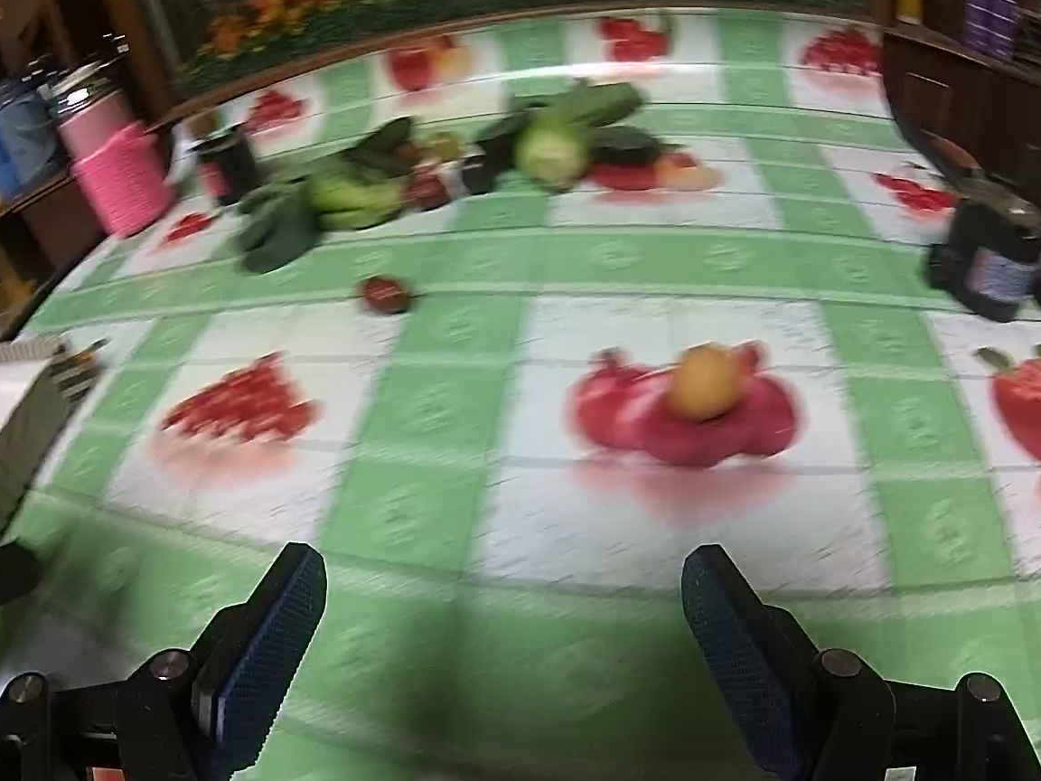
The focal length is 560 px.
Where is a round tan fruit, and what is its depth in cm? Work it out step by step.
Pixel: (709, 378)
Edge pixels: (699, 420), (716, 344)
Size in pixels = sqrt((716 - 699)**2 + (420 - 344)**2) = 78 px
Physical size ~ 2.7 cm
Depth = focal length * physical size / size in pixels = 560 * 2.7 / 78 = 19.4 cm
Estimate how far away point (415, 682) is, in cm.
14.8
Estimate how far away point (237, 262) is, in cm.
34.7
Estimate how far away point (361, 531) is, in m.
0.188
